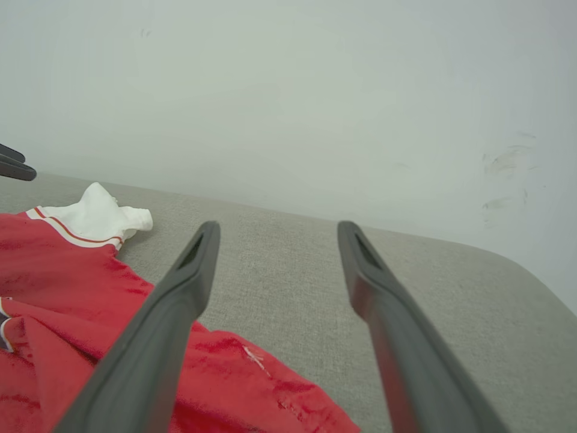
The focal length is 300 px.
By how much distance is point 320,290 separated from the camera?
0.31 meters

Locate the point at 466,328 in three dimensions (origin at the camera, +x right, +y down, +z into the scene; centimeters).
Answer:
(18.1, 11.4, 30.3)

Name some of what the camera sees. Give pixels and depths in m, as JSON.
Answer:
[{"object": "garment", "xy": [42, 270], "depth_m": 0.260}]

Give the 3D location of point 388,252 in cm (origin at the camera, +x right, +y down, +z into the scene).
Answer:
(13.9, 5.0, 41.6)

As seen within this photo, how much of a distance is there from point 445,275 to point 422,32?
422 millimetres

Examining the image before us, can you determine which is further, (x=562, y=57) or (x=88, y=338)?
(x=562, y=57)

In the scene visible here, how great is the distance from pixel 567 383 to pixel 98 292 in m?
0.43

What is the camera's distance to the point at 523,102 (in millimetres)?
544

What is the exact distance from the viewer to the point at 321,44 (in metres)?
0.54

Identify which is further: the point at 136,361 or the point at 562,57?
the point at 562,57

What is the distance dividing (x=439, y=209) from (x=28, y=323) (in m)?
0.69

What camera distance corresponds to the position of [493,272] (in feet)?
1.38

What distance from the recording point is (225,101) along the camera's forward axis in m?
0.59

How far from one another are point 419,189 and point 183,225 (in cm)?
48.8

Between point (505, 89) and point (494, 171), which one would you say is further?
point (494, 171)

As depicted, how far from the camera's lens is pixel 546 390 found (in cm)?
25.1

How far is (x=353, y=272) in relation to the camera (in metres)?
0.09

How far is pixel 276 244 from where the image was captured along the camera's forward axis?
0.38 meters
